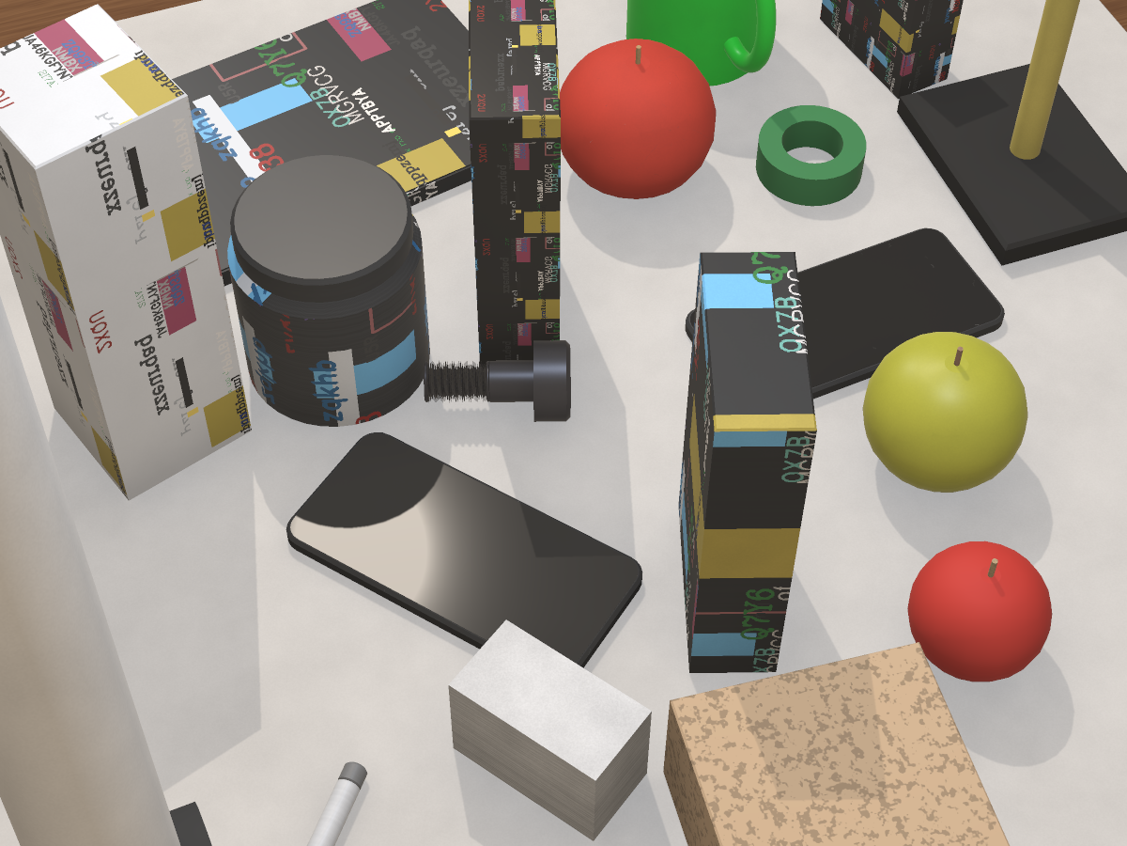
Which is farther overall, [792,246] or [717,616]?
[792,246]

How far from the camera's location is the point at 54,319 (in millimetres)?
842

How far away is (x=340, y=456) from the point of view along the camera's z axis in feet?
3.024

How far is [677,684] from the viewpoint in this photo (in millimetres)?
846

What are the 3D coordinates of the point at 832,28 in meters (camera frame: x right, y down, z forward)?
(0.151, -0.221, 1.107)

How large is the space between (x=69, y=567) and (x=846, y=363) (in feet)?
1.748

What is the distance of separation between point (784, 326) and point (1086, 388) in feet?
0.861

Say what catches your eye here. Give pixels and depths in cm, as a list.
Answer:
- box [744, 459]: 73.1 cm

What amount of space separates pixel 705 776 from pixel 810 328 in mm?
284

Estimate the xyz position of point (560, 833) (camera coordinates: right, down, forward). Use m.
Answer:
(-0.001, 0.166, 0.802)

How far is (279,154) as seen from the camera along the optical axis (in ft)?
3.382

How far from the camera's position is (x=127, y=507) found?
90.3cm

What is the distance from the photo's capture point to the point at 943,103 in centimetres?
105.2

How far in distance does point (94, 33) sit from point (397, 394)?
0.226 m

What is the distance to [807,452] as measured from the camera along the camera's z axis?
728mm

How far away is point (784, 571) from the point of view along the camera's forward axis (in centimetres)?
78.9

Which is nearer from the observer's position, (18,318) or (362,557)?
(362,557)
